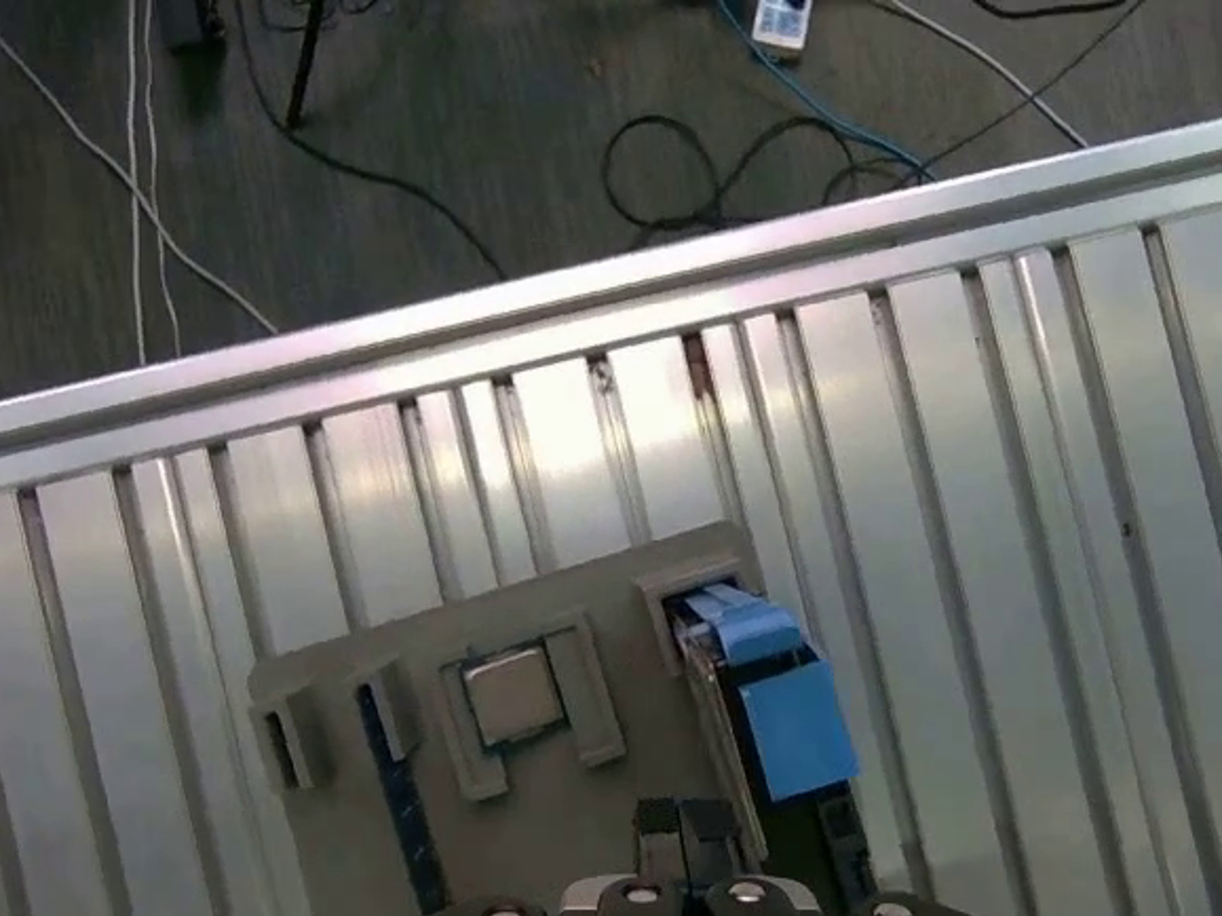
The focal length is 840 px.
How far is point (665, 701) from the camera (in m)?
0.33
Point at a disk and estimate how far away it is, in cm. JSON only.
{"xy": [777, 716], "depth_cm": 18.3}
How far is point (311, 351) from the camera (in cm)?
34.0
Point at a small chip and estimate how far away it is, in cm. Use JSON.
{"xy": [516, 693], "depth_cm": 32.2}
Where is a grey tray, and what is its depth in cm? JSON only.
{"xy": [549, 834], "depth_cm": 32.9}
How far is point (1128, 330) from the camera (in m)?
0.35
